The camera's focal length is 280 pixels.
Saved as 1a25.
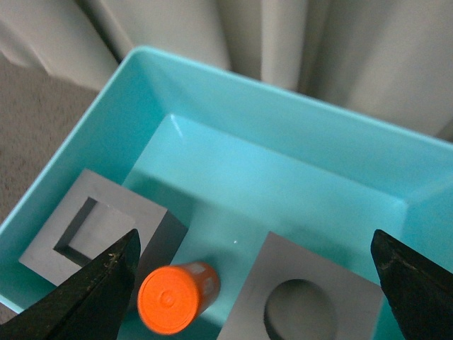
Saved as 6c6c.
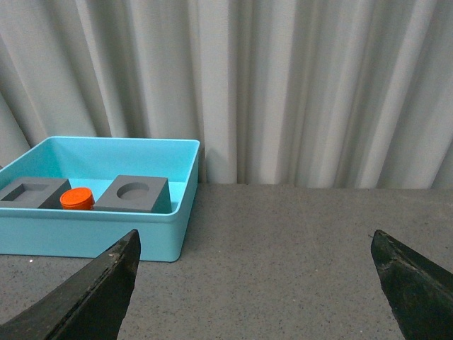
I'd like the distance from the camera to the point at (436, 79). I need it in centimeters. 50.8 centimeters.
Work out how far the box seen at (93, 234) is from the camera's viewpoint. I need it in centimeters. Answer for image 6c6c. 40.0 centimeters.
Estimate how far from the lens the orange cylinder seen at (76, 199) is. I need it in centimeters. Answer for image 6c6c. Roughly 42.7 centimeters from the viewpoint.
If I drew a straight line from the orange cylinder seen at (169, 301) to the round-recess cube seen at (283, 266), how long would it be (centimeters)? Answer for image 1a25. About 8.5 centimeters apart.
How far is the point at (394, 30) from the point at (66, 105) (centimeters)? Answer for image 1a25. That's roughly 39.2 centimeters.
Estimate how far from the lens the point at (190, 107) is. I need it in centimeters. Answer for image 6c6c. Roughly 57.6 centimeters from the viewpoint.
